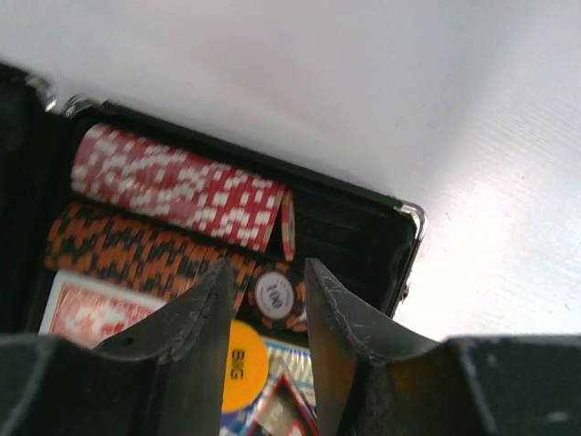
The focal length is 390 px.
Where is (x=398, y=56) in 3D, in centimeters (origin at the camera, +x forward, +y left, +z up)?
(24.4, -6.6, 10.0)

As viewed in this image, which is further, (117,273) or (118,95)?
(118,95)

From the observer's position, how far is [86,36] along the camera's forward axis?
22.0cm

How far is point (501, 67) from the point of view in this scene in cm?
25.3

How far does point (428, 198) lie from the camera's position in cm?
26.0

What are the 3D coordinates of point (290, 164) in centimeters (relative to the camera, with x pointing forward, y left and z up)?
(21.2, 0.0, 2.9)

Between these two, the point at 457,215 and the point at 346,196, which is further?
the point at 457,215

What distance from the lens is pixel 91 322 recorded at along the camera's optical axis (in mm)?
214

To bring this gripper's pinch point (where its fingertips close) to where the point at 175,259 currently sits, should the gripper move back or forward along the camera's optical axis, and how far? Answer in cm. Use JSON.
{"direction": "forward", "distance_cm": 5.2}

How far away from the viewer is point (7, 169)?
18.5 centimetres

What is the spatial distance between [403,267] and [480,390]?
0.664 ft

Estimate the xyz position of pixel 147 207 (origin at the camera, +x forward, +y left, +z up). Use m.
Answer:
(0.198, 0.074, 0.005)

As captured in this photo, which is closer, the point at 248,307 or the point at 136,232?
the point at 136,232

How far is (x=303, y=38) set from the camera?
235 millimetres

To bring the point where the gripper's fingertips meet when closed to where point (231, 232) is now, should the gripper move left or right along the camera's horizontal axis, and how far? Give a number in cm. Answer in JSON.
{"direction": "left", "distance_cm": 2.2}

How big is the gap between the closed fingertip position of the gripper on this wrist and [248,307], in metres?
0.10

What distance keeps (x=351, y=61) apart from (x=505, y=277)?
0.18m

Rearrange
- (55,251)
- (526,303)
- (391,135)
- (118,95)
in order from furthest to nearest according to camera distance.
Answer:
(526,303) > (391,135) > (118,95) > (55,251)

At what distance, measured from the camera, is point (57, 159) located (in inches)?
7.54

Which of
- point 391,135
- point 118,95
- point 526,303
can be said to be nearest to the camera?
point 118,95

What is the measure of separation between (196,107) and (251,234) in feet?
0.29

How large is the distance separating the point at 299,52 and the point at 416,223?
4.86 inches

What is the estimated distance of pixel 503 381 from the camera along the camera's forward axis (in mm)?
32

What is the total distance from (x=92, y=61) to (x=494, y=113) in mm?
251

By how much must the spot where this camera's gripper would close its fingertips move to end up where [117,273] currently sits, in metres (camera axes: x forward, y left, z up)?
(0.048, 0.081, -0.011)

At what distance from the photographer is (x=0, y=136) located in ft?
0.58

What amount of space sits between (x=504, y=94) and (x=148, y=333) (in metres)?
0.26
